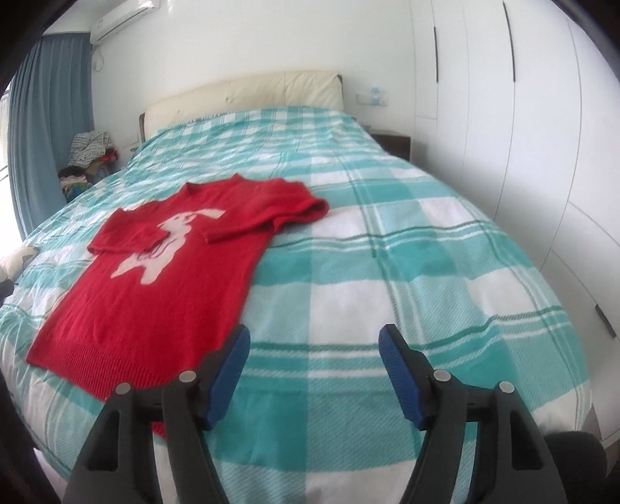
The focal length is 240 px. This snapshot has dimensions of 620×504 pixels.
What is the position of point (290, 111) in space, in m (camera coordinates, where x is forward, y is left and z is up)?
(1.343, 0.148, 1.031)

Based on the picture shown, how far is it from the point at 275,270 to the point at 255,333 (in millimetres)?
88

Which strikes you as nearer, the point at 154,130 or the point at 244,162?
the point at 244,162

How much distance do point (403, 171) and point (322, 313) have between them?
41.2 cm

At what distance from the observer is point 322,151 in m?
0.748

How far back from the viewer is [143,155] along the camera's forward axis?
127.9 cm

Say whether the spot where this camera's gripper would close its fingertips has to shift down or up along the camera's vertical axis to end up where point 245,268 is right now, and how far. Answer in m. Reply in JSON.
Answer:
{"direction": "up", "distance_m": 0.035}

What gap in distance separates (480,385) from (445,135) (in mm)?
1671

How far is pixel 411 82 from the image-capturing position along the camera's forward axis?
4.672 ft

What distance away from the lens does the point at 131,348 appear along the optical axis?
0.167 meters

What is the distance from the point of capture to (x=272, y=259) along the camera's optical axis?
281 millimetres

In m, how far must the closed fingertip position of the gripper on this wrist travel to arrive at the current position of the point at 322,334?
0.065

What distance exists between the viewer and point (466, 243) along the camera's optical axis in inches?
10.79

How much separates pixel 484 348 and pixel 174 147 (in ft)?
5.848

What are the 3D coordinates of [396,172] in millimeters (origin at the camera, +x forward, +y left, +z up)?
(463, -178, 202)

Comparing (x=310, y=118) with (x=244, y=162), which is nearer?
(x=244, y=162)

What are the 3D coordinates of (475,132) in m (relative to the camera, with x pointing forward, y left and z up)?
(0.937, -0.898, 0.742)

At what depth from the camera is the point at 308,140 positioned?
1.012 meters

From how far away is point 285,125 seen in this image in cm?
128.8

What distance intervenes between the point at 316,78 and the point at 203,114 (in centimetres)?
86.1

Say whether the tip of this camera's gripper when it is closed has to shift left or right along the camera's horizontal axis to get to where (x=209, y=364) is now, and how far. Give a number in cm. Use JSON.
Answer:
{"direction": "left", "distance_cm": 4.0}

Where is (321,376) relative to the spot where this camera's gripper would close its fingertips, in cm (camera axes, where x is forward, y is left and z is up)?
(3.2, -0.5, -4.3)

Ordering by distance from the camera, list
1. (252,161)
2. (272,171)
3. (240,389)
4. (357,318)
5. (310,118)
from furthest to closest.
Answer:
(310,118), (252,161), (272,171), (357,318), (240,389)

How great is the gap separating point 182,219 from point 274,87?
1.522 meters

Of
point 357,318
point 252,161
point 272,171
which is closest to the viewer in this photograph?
point 357,318

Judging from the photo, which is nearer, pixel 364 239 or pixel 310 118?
pixel 364 239

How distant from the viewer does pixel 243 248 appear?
0.298 m
